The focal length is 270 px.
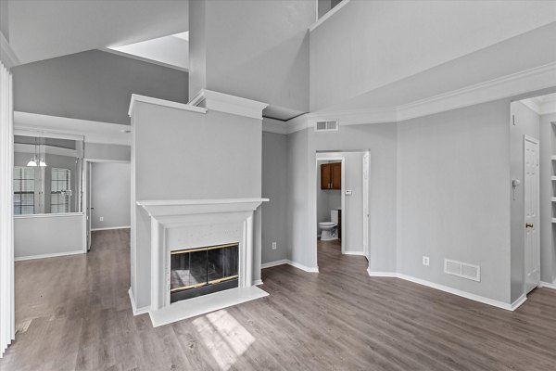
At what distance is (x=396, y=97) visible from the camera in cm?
366

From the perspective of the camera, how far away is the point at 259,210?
159 inches

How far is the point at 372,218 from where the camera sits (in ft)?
14.2

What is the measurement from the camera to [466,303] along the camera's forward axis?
327 centimetres

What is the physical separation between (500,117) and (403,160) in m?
1.27

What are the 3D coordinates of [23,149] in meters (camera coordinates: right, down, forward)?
(-4.95, -0.69, 5.25)

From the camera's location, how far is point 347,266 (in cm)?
479

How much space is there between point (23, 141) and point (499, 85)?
7.82 m

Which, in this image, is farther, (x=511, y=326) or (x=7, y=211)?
(x=511, y=326)

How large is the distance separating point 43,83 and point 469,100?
264 inches

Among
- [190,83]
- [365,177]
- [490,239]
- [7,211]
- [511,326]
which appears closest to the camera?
[7,211]

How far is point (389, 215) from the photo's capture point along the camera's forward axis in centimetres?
424

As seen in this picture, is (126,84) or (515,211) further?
(126,84)

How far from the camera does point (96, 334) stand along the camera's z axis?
2590 mm

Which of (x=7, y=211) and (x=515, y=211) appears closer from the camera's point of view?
(x=7, y=211)

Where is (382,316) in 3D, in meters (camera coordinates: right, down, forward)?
(1.14, 1.44, 2.96)

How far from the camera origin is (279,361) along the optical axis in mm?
2217

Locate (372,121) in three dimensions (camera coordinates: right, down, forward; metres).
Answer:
(1.51, -1.01, 4.27)

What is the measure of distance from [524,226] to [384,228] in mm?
1669

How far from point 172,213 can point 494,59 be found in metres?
3.69

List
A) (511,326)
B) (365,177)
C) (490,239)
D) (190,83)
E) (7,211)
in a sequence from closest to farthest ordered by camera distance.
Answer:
(7,211)
(511,326)
(490,239)
(190,83)
(365,177)

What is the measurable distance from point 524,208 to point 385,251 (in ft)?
6.04

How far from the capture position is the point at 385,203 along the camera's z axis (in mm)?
4258
